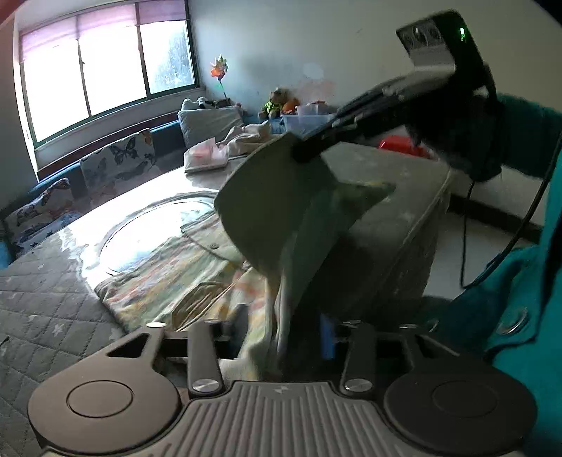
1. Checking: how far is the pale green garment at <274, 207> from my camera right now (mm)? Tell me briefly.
The camera is separated from the pale green garment at <274, 207> by 209 millimeters.
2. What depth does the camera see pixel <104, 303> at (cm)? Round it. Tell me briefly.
Along the camera's viewing axis, pixel <104, 303> is 28 centimeters out.
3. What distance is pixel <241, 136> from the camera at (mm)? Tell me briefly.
The estimated depth of pixel <241, 136> from the camera is 795 millimeters.
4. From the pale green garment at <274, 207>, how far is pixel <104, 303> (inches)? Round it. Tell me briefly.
A string stretched from the pale green garment at <274, 207> to pixel <104, 303> would measure 10 inches.
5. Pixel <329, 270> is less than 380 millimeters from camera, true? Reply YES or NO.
YES.
